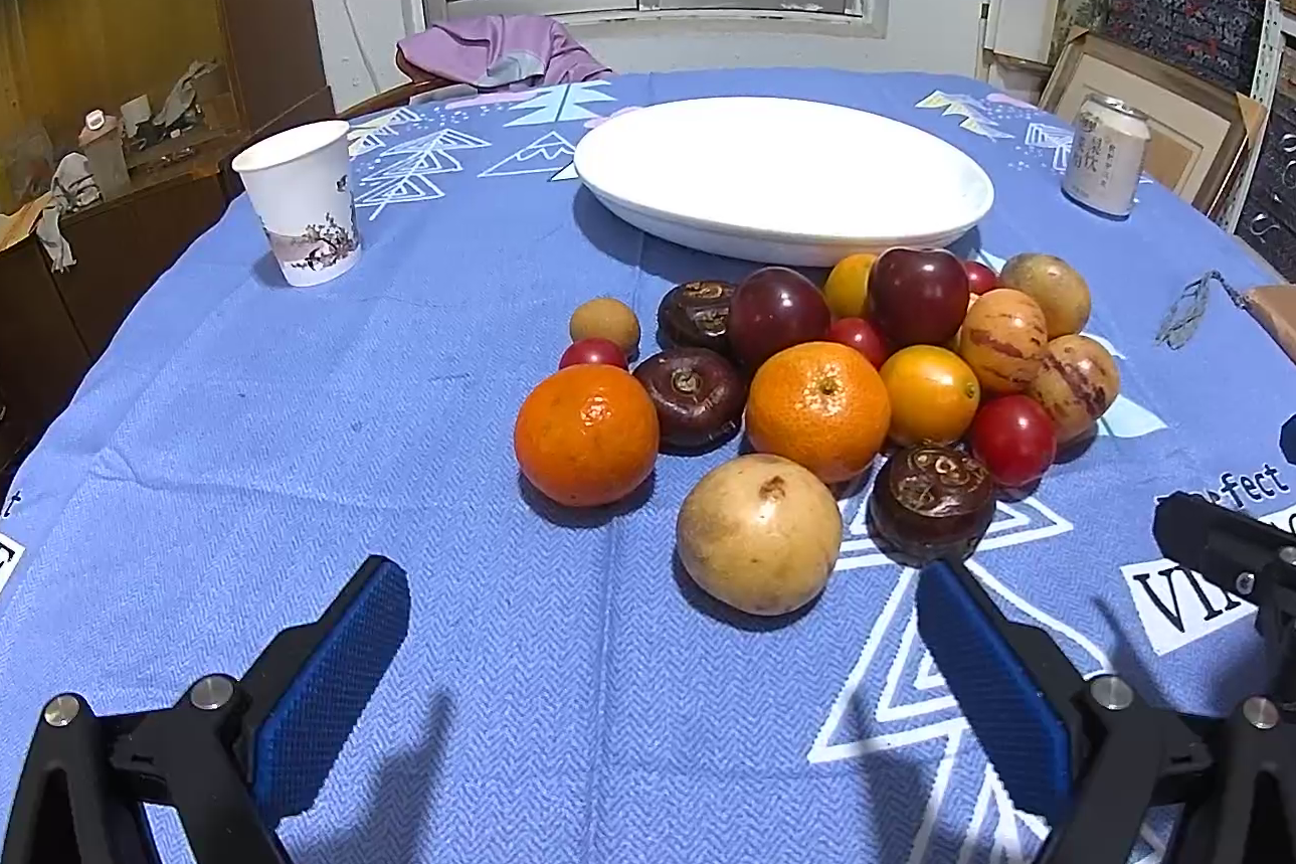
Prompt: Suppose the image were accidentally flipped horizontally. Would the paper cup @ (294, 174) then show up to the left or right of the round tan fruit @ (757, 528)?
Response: right

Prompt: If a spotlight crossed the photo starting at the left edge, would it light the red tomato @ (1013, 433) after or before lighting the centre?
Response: after

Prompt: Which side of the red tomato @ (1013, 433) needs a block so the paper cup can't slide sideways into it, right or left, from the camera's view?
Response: left

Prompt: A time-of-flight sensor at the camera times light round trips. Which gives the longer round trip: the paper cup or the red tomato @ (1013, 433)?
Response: the paper cup

